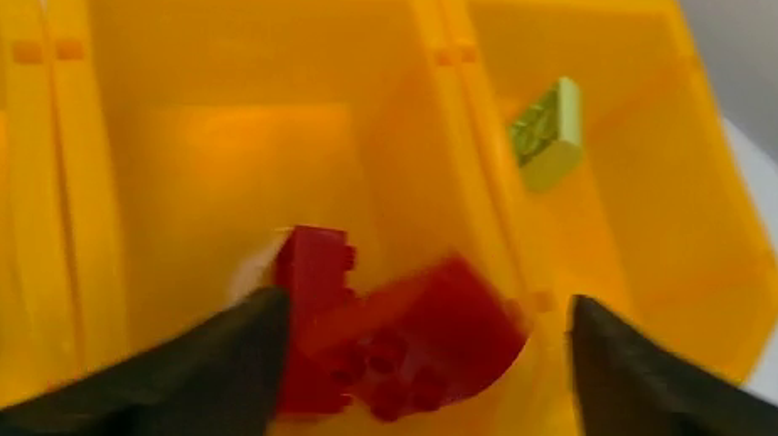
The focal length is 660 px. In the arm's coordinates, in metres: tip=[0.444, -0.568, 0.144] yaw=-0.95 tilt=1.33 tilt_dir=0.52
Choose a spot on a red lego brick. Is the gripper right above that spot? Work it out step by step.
Red lego brick: at (415, 347)
Where the gripper would land: (332, 380)
Offset right in the picture ≈ 0.018 m
Offset up in the picture ≈ 0.006 m
Picture right, in the arm's axes = (cos(yaw), sin(yaw)) = (cos(-0.95), sin(-0.95)) = (0.582, -0.813)
Picture up, in the arm's axes = (-sin(yaw), cos(yaw)) = (0.813, 0.582)
Move = offset right · picture right + offset up · picture up = 0.018 · (0.582, -0.813) + 0.006 · (0.813, 0.582) = (0.015, -0.011) m
Target = tip + move = (0.444, -0.568) + (0.015, -0.011) = (0.459, -0.579) m
Length of the move = √(0.015² + (-0.011)²) = 0.019 m
Lined up (within 0.02 m)? 0.019 < 0.02, so yes
